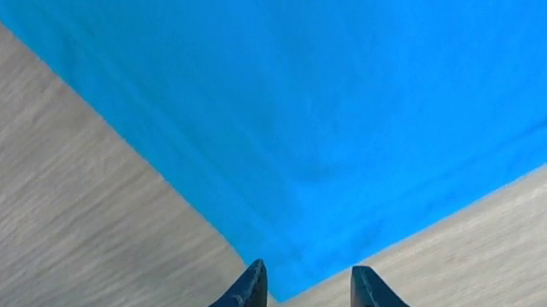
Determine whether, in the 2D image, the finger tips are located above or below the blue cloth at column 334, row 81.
below
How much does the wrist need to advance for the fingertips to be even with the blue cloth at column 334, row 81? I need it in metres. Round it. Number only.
0.06
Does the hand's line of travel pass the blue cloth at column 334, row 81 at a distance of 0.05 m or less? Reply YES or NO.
YES
